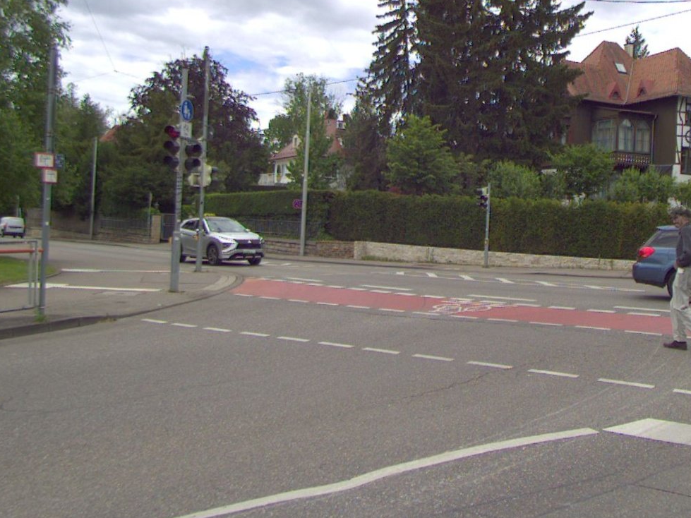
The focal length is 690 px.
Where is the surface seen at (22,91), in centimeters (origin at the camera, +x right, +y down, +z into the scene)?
(-942, -474, 2101)

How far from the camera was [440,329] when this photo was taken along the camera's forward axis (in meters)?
8.85

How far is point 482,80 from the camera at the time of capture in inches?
1567

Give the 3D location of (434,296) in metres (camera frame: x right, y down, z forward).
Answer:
(1.61, 0.64, 12.39)

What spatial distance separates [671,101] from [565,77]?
1053 centimetres

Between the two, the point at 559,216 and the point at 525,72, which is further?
the point at 525,72

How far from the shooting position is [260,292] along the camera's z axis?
12.8 metres

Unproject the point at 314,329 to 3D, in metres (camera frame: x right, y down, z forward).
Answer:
(-0.37, 0.85, 8.98)

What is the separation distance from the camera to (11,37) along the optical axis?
72.3 ft

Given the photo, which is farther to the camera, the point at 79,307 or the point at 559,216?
the point at 559,216

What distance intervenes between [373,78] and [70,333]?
2124 inches

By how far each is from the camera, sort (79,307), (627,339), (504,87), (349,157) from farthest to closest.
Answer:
(349,157)
(504,87)
(79,307)
(627,339)

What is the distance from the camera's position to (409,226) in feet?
107

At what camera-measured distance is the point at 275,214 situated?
37926 mm

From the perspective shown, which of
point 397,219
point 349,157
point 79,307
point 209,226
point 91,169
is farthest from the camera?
point 349,157

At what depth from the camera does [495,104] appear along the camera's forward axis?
135 ft

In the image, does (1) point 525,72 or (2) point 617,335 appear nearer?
(2) point 617,335

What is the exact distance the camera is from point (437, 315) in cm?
1019

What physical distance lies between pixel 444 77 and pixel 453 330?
34.4 meters

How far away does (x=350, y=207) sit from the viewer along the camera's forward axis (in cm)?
3448

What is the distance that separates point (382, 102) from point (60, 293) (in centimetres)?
4903

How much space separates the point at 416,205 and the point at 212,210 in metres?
15.8

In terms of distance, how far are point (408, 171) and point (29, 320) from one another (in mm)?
25853
